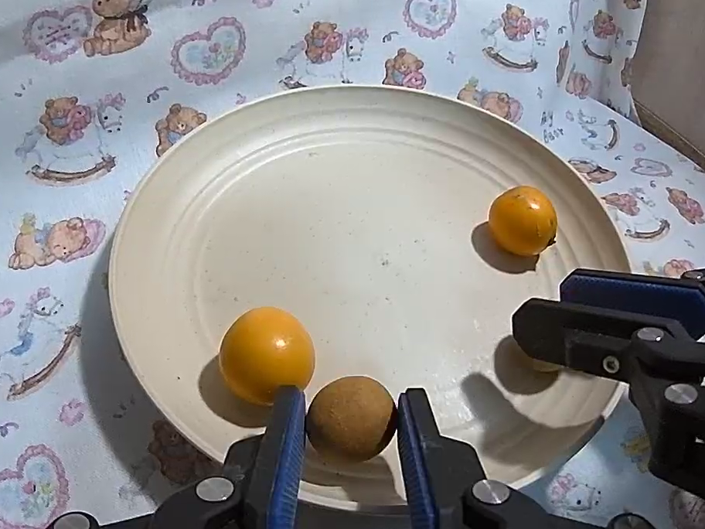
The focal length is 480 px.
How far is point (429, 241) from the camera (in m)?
0.190
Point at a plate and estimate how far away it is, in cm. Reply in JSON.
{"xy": [348, 165], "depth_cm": 21.4}
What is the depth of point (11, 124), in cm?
15.6
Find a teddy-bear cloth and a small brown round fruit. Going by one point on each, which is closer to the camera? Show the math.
Teddy-bear cloth: pixel (39, 71), depth ≈ 15.0 cm
Small brown round fruit: pixel (352, 418), depth ≈ 11.4 cm
Comparison: 11.4 < 15.0
Closer: small brown round fruit
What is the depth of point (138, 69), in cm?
17.8
